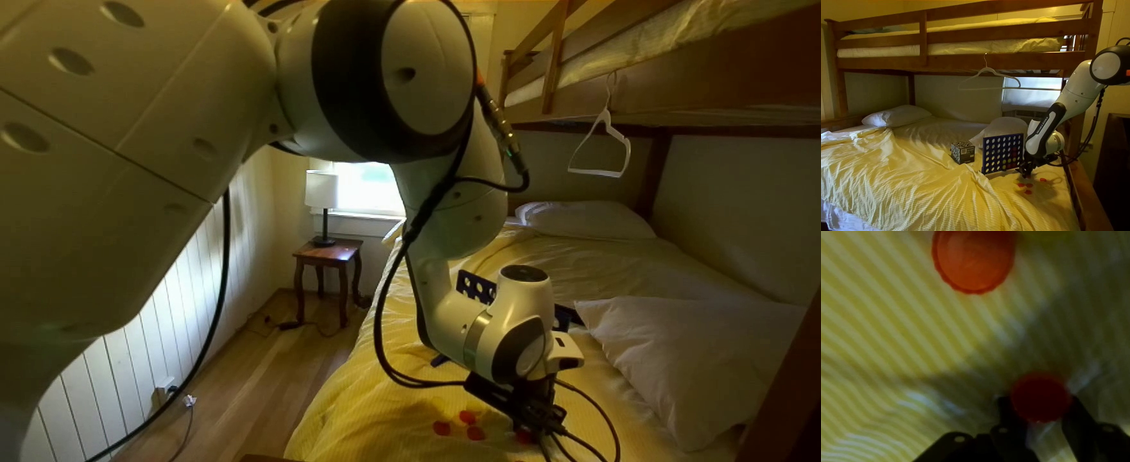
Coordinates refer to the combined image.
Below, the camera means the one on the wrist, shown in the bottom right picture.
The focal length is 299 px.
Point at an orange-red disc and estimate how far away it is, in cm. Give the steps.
Position in the image: (973, 261)
Endpoints: (933, 262), (1013, 262)
Size in pixels = 1013 - 933 = 80 px
True size ≈ 3.2 cm
Distance from the camera = focal length * true size / size in pixels = 299 * 3.2 / 80 = 12.0 cm
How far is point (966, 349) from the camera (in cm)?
14.4
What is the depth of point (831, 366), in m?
0.152
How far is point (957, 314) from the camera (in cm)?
13.4
